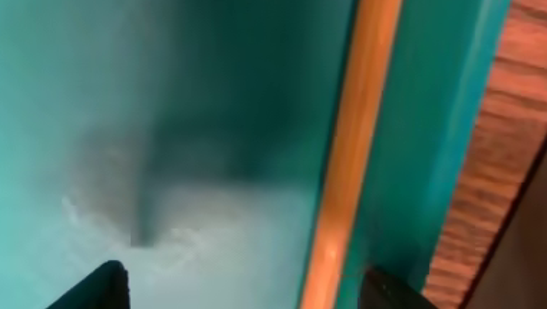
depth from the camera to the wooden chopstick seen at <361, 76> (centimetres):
9.0
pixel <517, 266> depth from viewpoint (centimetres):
10.7
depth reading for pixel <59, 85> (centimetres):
9.1
